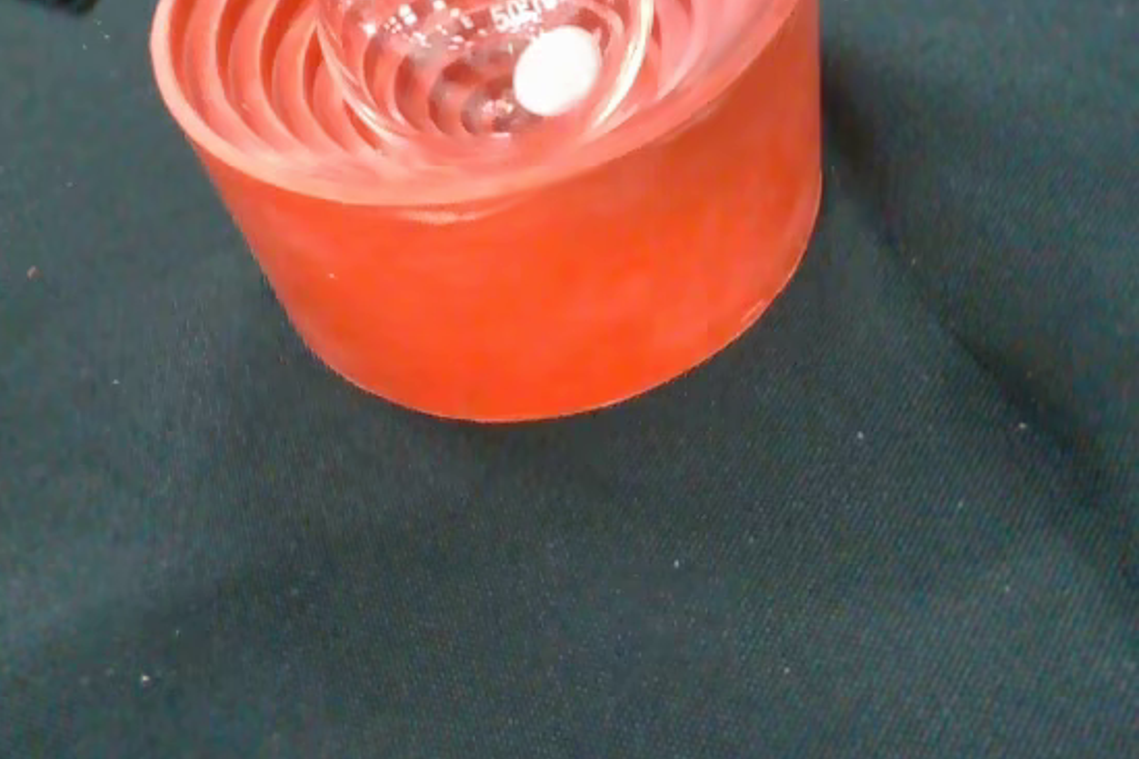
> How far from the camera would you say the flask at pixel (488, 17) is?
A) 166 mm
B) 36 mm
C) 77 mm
A) 166 mm
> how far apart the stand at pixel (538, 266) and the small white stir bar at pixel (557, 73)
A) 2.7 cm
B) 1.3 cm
A) 2.7 cm
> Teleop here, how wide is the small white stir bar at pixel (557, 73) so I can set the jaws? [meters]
0.013 m
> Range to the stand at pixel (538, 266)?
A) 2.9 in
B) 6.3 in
B) 6.3 in
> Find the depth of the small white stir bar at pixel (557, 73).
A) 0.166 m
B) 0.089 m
A) 0.166 m
